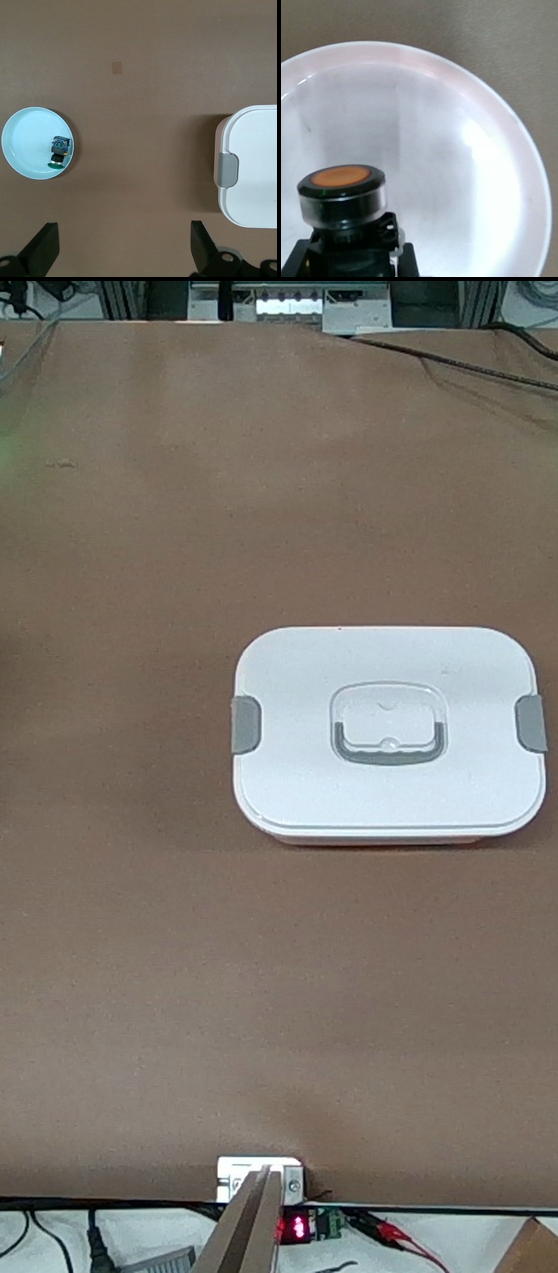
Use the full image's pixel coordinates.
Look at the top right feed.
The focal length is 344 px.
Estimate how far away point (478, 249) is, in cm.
19.1
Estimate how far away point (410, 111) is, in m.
0.180
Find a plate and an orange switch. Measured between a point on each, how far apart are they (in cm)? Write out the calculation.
Plate: pixel (476, 171), depth: about 18.2 cm
Orange switch: pixel (343, 217), depth: about 12.6 cm
Difference across the image: about 6.6 cm
Depth difference = 18.2 - 12.6 = 5.6 cm
Total distance = sqrt(difference across the image^2 + depth difference^2) = sqrt(6.6^2 + 5.6^2) = 8.7 cm
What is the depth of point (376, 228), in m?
0.139
